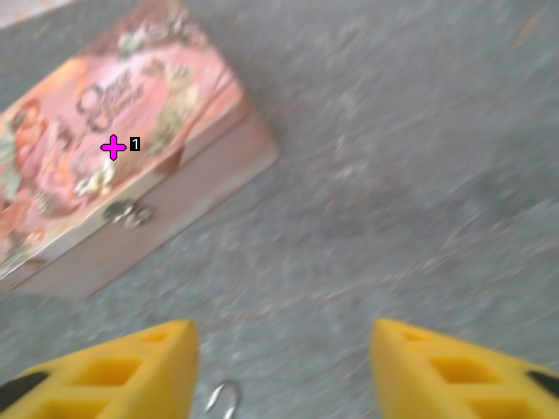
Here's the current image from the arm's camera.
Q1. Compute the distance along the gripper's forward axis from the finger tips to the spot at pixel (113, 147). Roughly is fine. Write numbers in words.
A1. One hundred seventy-nine millimetres.

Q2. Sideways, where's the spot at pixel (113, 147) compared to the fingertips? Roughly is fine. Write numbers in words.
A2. One hundred twenty-seven millimetres to the left.

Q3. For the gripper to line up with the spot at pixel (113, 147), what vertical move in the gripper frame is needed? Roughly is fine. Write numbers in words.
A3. One millimetre up.

